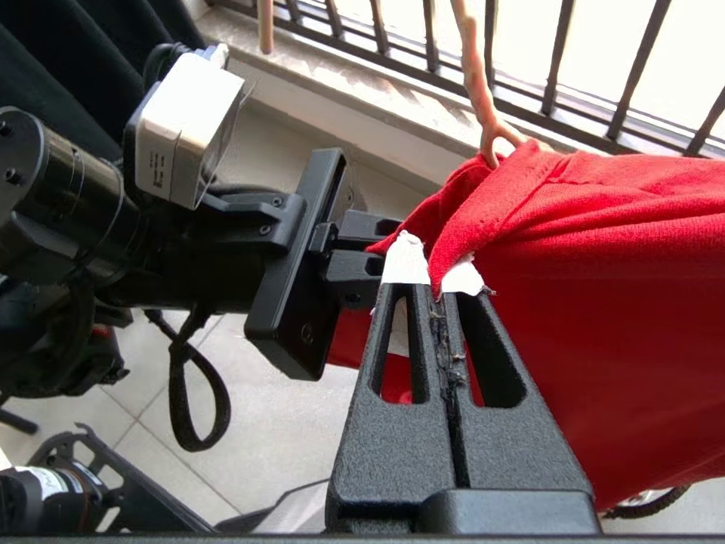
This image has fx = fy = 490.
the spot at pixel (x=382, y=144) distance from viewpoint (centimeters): 126
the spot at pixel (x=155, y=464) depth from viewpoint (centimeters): 112
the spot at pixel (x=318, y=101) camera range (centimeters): 127
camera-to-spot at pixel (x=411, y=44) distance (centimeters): 106
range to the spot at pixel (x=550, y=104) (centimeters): 90
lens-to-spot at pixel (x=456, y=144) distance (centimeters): 103
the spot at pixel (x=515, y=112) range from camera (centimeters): 96
